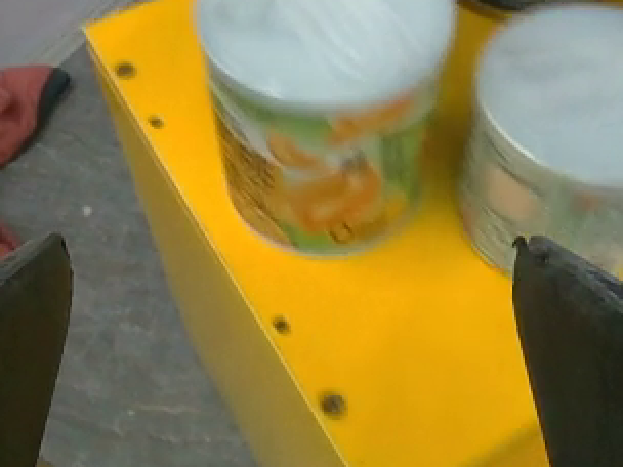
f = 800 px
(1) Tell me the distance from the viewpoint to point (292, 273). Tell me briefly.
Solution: Looking through the camera, point (292, 273) is about 10.9 inches away.
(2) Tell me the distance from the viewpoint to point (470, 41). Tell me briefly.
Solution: Looking through the camera, point (470, 41) is about 13.1 inches away.
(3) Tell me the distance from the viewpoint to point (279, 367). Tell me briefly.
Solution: Looking through the camera, point (279, 367) is about 10.8 inches away.
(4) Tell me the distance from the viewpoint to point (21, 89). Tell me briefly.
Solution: Looking through the camera, point (21, 89) is about 29.5 inches away.
